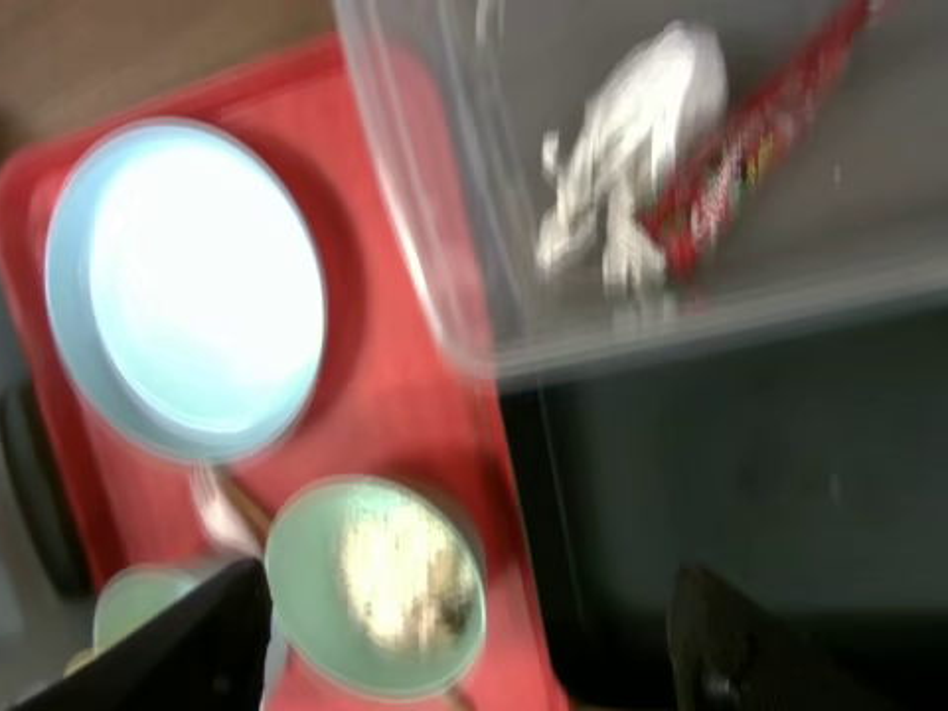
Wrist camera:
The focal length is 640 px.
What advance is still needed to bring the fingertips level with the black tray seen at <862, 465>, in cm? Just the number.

16.4

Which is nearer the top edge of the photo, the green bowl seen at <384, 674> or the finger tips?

the finger tips

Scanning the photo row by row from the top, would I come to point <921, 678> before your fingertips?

no

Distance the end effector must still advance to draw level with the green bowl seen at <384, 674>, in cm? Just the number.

16.5

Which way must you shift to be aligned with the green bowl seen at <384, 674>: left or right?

left

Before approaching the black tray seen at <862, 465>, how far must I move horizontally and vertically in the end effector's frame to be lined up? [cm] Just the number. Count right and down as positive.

(17.3, 9.0)

